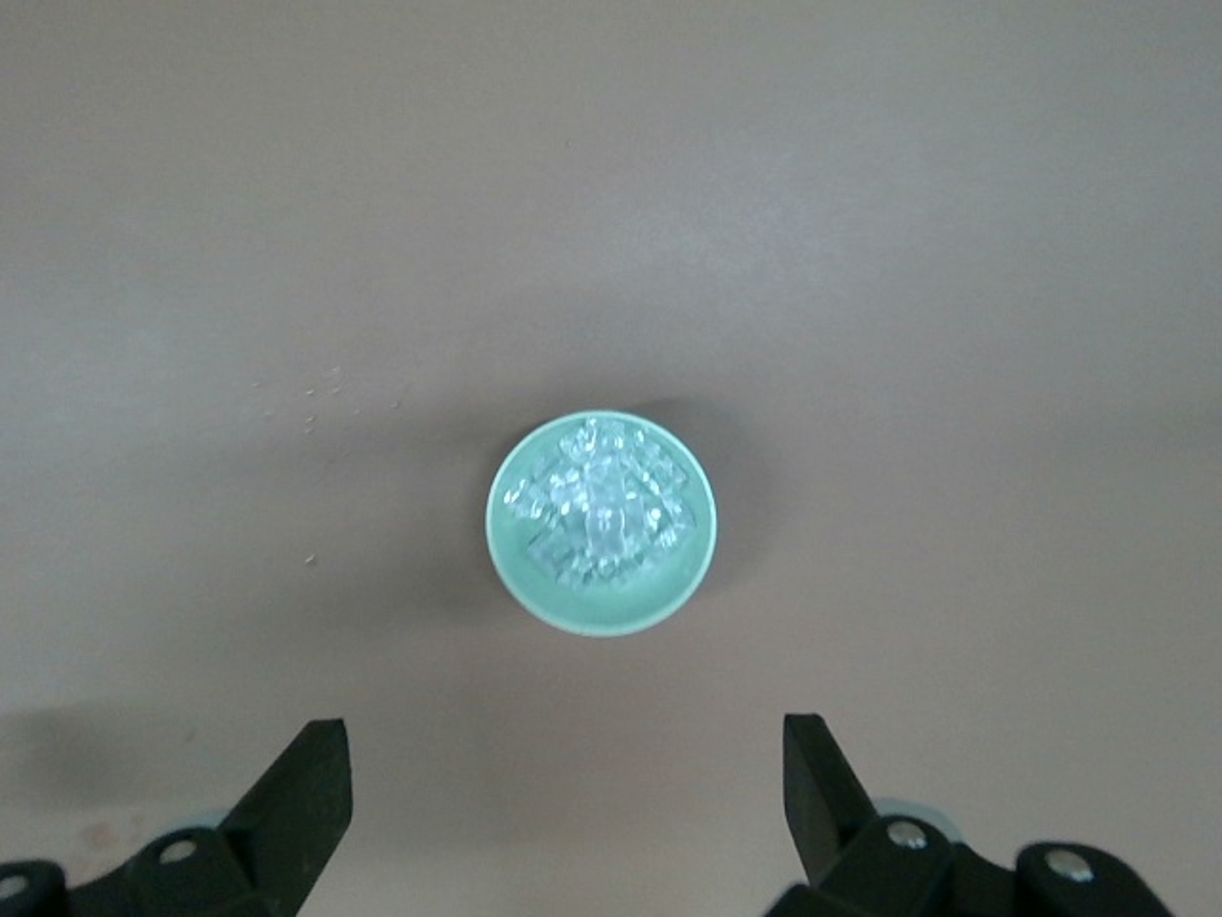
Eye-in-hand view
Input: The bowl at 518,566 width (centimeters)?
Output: 13.6 centimeters
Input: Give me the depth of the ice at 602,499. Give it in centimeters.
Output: 45.6 centimeters
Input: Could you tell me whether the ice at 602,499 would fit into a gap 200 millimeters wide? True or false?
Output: true
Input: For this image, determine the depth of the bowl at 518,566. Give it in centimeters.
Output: 45.4 centimeters
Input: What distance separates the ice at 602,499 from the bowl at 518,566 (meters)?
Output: 0.066 meters
